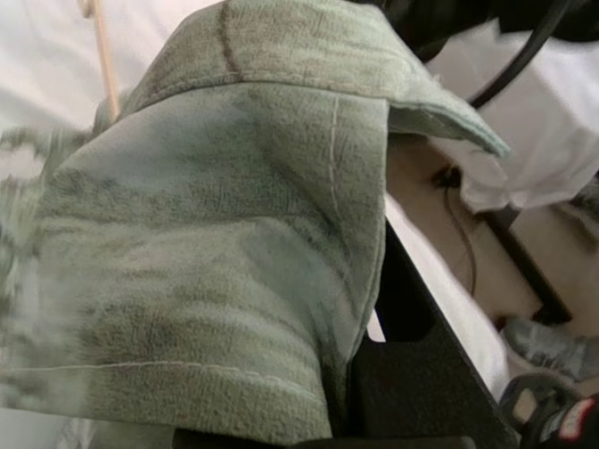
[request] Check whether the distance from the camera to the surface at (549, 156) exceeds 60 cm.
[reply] Yes
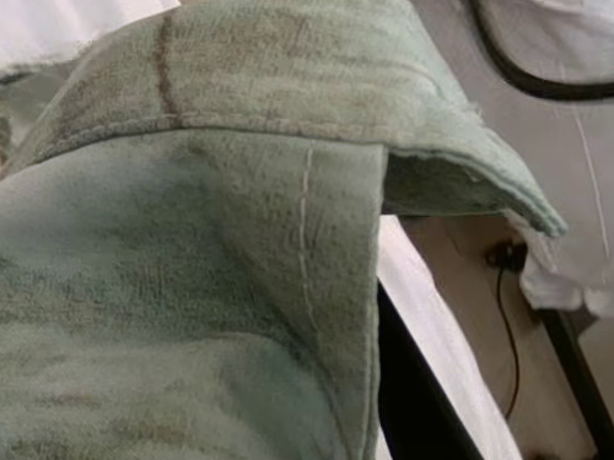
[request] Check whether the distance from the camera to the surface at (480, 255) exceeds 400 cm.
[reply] No
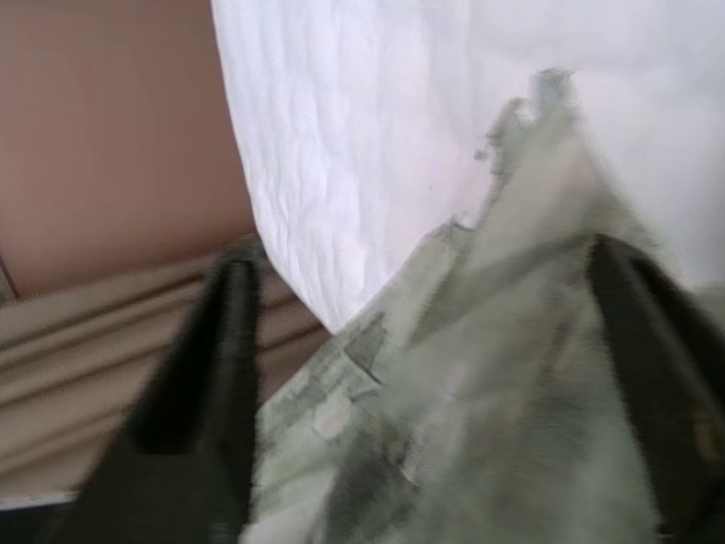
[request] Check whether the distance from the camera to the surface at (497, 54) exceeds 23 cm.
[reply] Yes
